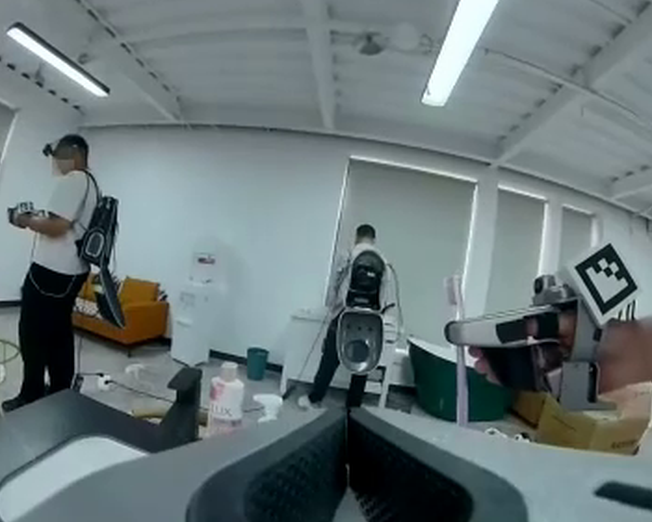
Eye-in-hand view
Operator: distance camera the toothbrush @ (456,294)
Use cm. No need to be exact. Leave out the unit.
Robot: 29
Operator: Estimate depth: the point at (138,210). Use cm. No need to be exact. Leave out the unit.
Robot: 319
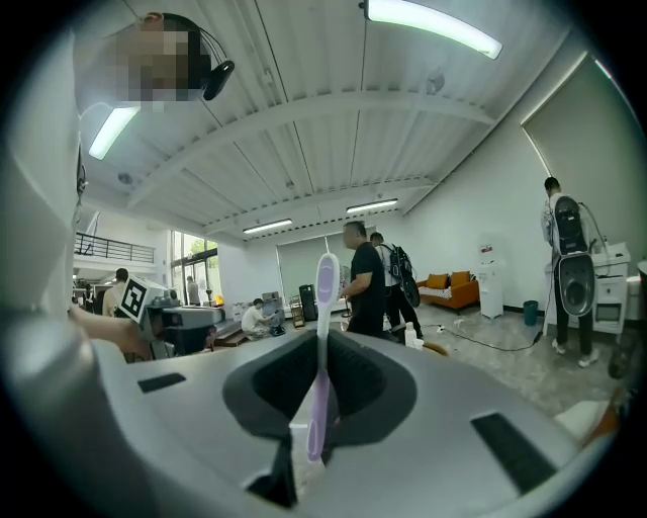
Operator: distance camera the point at (460,263)
Use cm. No need to be exact. Leave out the unit.
Robot: 263
Operator: Estimate depth: the point at (303,228). Use cm. No need to be exact. Leave out the unit.
Robot: 502
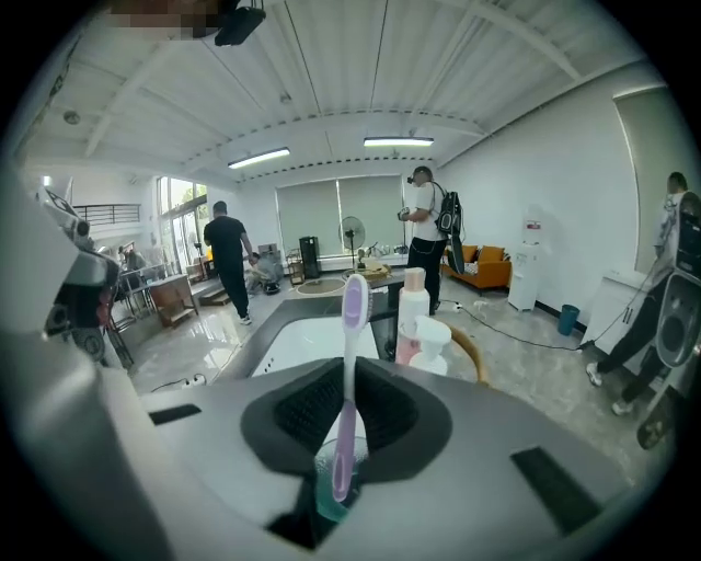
Operator: distance camera the white pump bottle @ (433,342)
Use cm. No need to be exact. Leave out the unit.
Robot: 16
Operator: Estimate depth: the pink bottle @ (412,309). Use cm. No need to be exact. Leave out the unit.
Robot: 23
